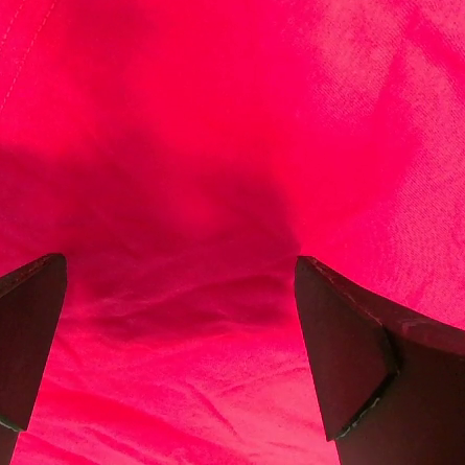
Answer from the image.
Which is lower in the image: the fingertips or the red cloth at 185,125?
the fingertips
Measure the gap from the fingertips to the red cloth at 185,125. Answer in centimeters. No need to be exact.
5
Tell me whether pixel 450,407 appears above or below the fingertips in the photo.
below
